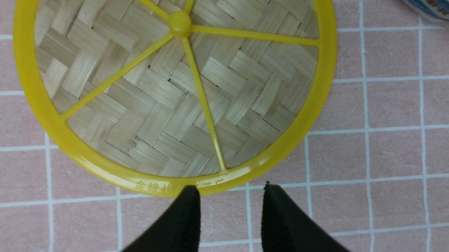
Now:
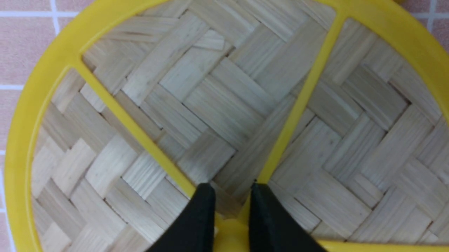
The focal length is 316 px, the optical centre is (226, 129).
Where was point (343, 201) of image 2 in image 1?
[247, 12]
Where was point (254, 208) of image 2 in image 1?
on the gripper
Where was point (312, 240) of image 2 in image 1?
on the gripper
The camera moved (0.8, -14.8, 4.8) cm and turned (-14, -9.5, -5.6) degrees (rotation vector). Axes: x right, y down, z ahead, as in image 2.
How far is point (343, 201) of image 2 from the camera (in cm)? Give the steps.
Match in image 1: (247, 12)
Lens distortion: small
Without the rotation = (247, 12) rotated by (14, 9.5, 5.6) degrees = (325, -86)
Disparity in y = -86 - 201 = -287 px
Pixels from centre = -86 - 129 = -215 px
Depth = (focal length * move down - pixels from centre * move ahead) / disparity = (316 * (-14.8) - (-215) * 4.8) / (-287) = (-4676.8 - (-1032)) / (-287) = -3644.8 / (-287) = 12.7 cm
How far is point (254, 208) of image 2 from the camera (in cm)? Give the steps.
Match in image 1: it moves with the camera, so can't triangulate
Depth: about 10.2 cm
